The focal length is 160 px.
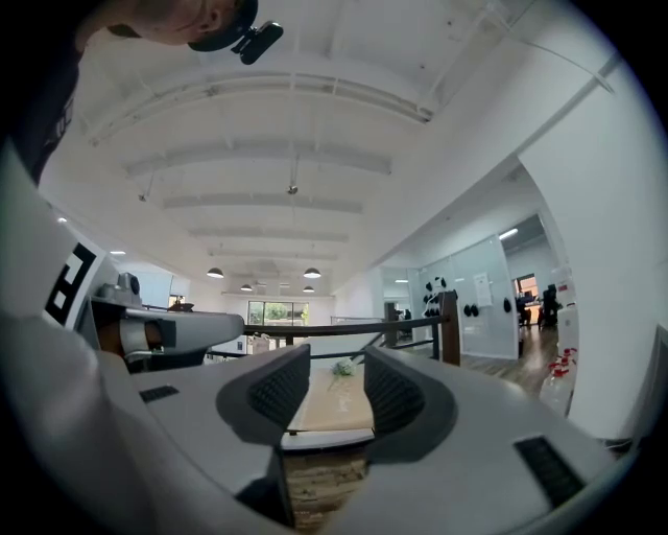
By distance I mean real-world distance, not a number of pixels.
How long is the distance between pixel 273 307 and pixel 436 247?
6986 mm

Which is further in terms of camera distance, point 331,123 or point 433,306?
point 433,306

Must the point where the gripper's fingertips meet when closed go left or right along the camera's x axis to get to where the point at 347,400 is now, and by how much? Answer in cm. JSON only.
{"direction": "right", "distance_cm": 4.9}

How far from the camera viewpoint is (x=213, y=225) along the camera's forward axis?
4.15 m

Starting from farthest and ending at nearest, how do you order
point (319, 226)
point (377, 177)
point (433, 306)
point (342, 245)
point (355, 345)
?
point (342, 245) → point (319, 226) → point (433, 306) → point (377, 177) → point (355, 345)

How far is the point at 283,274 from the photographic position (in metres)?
7.23

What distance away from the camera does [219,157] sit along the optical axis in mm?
1996

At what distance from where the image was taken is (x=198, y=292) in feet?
17.14

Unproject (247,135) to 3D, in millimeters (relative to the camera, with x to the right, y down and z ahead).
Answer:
(-1460, -2185, 1895)

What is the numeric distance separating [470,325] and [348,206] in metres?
4.17

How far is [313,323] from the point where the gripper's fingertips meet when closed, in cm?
750.7

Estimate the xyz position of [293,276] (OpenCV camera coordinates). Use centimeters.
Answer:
(-207.9, 34.1, 732.4)

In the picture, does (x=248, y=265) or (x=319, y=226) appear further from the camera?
(x=248, y=265)

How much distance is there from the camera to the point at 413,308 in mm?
4283

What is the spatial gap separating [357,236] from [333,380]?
397.0cm

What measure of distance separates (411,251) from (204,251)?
7.78 metres

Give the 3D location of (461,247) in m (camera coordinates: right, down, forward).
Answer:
(2.909, -0.518, 3.105)

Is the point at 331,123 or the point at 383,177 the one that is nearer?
the point at 331,123

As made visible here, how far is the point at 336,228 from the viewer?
4.87 meters

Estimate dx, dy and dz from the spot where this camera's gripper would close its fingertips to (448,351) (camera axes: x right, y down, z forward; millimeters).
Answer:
(1225, 853, 1297)

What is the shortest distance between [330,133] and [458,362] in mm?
3579

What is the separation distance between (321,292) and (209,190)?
233.91 inches

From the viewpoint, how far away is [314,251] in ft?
19.77

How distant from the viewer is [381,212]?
3022mm

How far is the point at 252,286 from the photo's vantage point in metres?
6.92

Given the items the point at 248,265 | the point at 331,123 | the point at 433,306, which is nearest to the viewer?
the point at 331,123

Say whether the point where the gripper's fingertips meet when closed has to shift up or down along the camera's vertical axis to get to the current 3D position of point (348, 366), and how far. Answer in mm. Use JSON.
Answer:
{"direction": "down", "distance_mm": 538}
